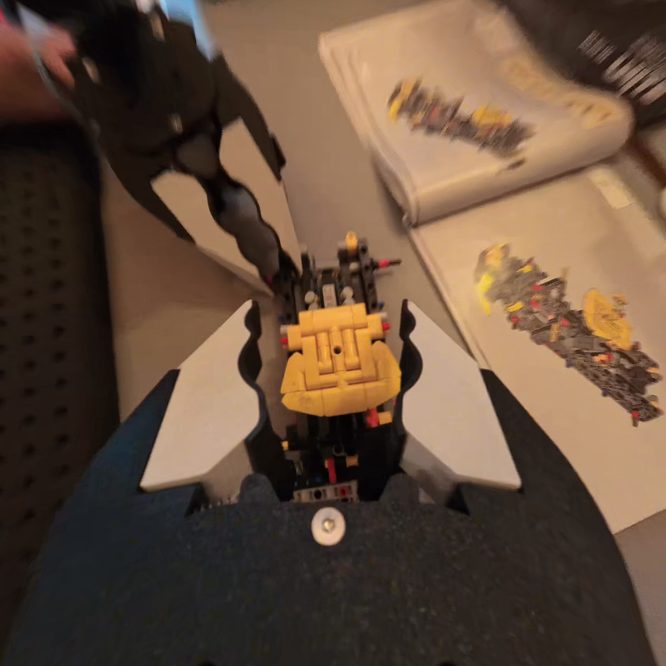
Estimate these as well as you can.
The yellow seat at pixel [340, 359] lies at roughly 162 millimetres from the camera.
In camera coordinates, pixel [89, 282] has a depth of 245 millimetres.
The real-world distance between pixel [469, 25] and the yellow seat at pixel [340, 359] is approximately 421 millimetres.
Straight-line distance, pixel [86, 373] to pixel [442, 621]: 275 millimetres.
In the comparison between pixel [442, 621] and pixel [86, 373], the closer to the camera is pixel [442, 621].
Measured point to point, pixel [617, 522] and pixel [531, 189] are 263 millimetres apart.
The vector from pixel [89, 282] to pixel [76, 291] has a length of 12 millimetres.
Pixel [617, 522] is at a depth of 184 millimetres.
